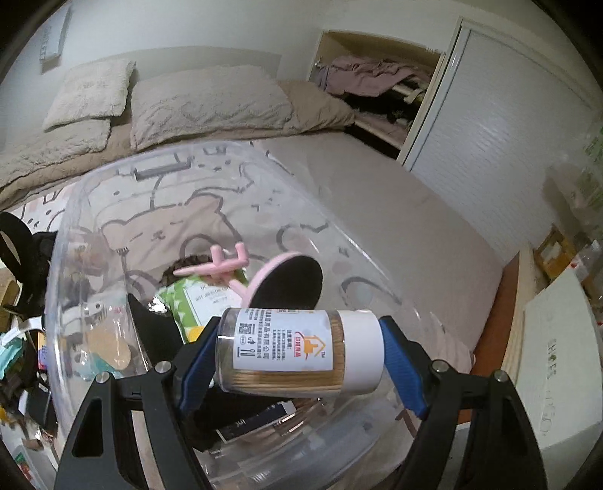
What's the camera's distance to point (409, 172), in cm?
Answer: Roughly 90.0 cm from the viewpoint.
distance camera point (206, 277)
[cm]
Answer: About 28.3 cm.
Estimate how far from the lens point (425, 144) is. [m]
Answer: Roughly 0.796 m.
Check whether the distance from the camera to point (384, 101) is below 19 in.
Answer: Nope
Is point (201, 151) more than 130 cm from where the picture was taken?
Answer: Nope
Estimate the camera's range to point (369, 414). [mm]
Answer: 264 mm, roughly.
